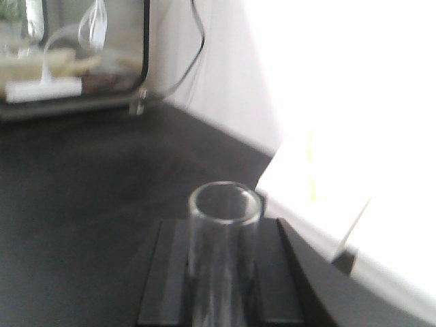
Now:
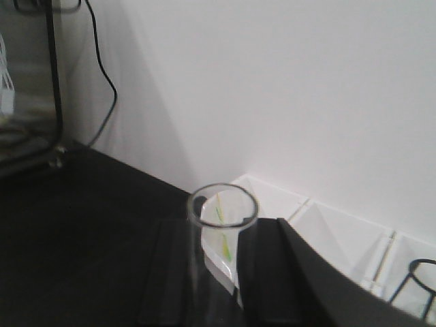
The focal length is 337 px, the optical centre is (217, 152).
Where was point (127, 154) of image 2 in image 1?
[206, 108]
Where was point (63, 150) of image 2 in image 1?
[145, 92]
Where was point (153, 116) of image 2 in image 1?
[241, 65]
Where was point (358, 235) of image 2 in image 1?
out of view
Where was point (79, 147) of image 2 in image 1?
[159, 97]
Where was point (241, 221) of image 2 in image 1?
moved
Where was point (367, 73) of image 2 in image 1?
out of view
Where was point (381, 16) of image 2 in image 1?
out of view
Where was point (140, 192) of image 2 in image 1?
[216, 145]
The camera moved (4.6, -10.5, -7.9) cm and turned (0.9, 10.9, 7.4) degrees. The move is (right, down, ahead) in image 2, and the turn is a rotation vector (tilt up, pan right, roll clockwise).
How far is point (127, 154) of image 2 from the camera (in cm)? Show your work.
Match in image 1: (206, 108)
Lens distortion: small
With the camera's turn undone = (206, 108) rotated by (-0.9, -10.9, -7.4) degrees = (135, 118)
Disparity in y = 118 - 154 = -36 px
Pixels from centre = 118 - 152 = -34 px
Depth = (focal length * move down - pixels from centre * move ahead) / disparity = (337 * (-10.5) - (-34) * (-7.9)) / (-36) = (-3538.5 - 268.6) / (-36) = -3807.1 / (-36) = 105.8 cm
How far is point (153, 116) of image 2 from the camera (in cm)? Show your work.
Match in image 1: (241, 65)
Lens distortion: small
With the camera's turn undone = (241, 65) rotated by (-0.9, -10.9, -7.4) degrees = (166, 72)
Disparity in y = 72 - 116 = -44 px
Pixels from centre = 72 - 152 = -80 px
Depth = (focal length * move down - pixels from centre * move ahead) / disparity = (337 * (-10.5) - (-80) * (-7.9)) / (-44) = (-3538.5 - 632) / (-44) = -4170.5 / (-44) = 94.8 cm
